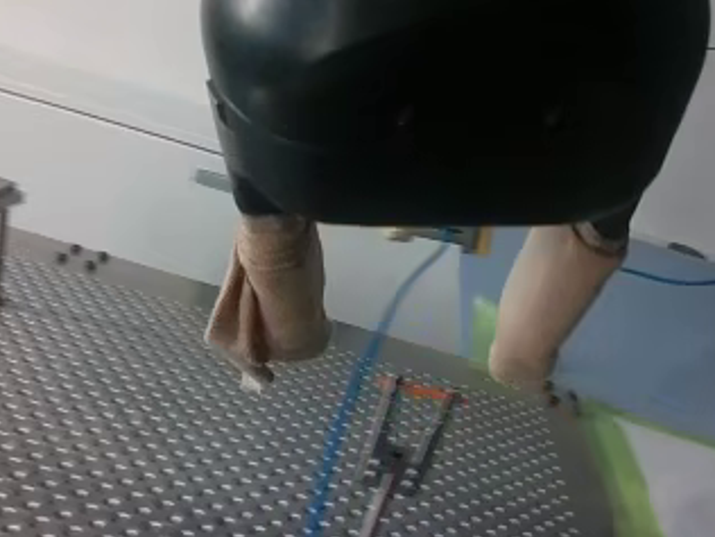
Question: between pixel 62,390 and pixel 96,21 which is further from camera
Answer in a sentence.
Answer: Of pixel 62,390 and pixel 96,21, the more distant from the viewpoint is pixel 96,21.

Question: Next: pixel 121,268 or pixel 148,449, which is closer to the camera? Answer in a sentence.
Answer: Of the two, pixel 121,268 and pixel 148,449, the one nearest the camera is pixel 148,449.

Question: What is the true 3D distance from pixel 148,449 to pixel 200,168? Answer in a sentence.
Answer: Measured in 3D, the distance from pixel 148,449 to pixel 200,168 is 757 mm.

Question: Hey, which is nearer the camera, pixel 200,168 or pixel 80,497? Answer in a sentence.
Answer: Of pixel 200,168 and pixel 80,497, the shallower in depth is pixel 80,497.

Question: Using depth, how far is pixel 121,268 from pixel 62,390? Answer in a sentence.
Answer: A straight line from pixel 121,268 to pixel 62,390 would be 233 mm long.

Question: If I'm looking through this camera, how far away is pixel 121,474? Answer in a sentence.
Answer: In this image, the depth of pixel 121,474 is roughly 452 mm.

